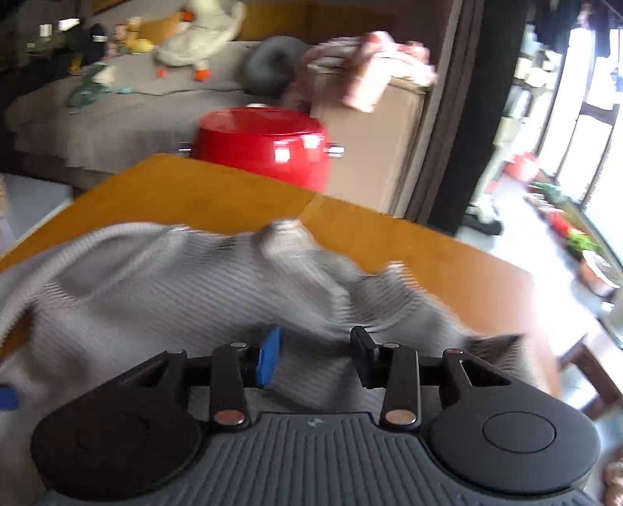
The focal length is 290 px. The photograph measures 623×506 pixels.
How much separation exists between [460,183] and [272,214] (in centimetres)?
110.5

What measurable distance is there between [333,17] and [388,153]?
1015 millimetres

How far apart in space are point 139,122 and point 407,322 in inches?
43.58

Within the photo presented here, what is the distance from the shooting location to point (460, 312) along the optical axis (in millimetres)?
218

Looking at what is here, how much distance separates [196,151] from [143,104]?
0.955 metres

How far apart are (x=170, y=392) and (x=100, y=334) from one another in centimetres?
11.7

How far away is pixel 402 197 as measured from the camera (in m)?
0.889

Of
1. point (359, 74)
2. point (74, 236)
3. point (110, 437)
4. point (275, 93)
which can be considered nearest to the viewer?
point (110, 437)

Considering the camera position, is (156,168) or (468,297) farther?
(156,168)

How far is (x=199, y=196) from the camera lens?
296 mm

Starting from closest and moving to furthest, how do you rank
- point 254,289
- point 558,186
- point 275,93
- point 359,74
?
point 254,289, point 359,74, point 275,93, point 558,186

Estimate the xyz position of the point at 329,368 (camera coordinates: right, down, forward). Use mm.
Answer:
(8, 56, 149)

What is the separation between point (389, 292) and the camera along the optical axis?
0.616ft

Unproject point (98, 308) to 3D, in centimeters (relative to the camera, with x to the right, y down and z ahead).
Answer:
(-13.8, 2.8, 14.7)

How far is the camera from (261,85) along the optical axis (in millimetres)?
1082

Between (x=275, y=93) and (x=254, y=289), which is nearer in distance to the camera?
(x=254, y=289)

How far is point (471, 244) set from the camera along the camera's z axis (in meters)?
1.335

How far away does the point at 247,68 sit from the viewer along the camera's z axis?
3.456ft

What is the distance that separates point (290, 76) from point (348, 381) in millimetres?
1268

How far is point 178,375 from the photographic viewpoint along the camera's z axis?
7.0 centimetres

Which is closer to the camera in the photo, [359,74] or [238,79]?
[359,74]

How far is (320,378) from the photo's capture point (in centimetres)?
14.7

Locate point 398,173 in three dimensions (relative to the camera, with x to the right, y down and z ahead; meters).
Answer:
(0.213, -0.232, 0.695)
